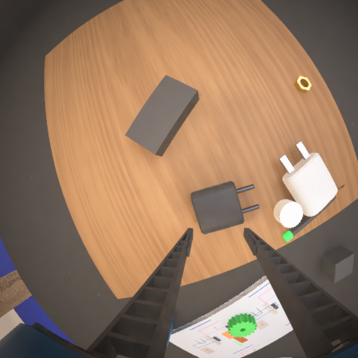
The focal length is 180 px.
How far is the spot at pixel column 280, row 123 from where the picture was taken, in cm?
14.5 cm
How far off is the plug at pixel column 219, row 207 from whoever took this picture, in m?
0.142 m
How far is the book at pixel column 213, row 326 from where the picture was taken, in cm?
15.9 cm
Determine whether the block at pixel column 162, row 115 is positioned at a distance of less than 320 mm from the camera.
Yes
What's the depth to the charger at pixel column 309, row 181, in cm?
12.1 cm
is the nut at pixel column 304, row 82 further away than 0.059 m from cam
Yes
